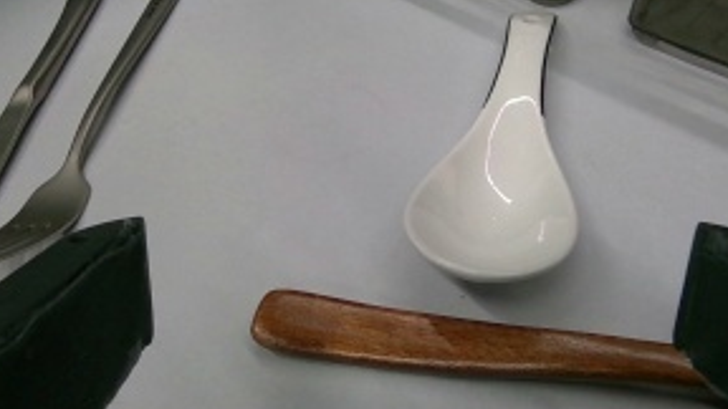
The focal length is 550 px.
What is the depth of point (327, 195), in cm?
17.0
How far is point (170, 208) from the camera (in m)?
0.177
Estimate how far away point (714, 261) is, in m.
0.075
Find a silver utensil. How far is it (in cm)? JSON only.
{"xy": [56, 203], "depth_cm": 18.5}
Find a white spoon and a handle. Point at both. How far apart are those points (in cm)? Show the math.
White spoon: at (491, 208), depth ≈ 14.5 cm
Handle: at (307, 324), depth ≈ 13.7 cm
Gap across the image ≈ 5.6 cm
Depth gap = 14.5 - 13.7 = 0.8 cm
Straight-line distance = √(gap across the image² + depth gap²) = √(5.6² + 0.8²) = 5.7 cm
